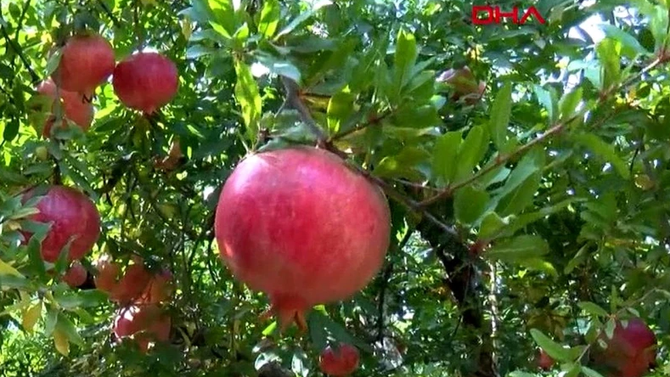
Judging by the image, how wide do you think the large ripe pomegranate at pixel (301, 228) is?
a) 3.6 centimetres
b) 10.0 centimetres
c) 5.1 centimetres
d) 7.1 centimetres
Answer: b)
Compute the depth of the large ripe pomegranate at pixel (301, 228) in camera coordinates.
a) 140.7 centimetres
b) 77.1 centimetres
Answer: b)
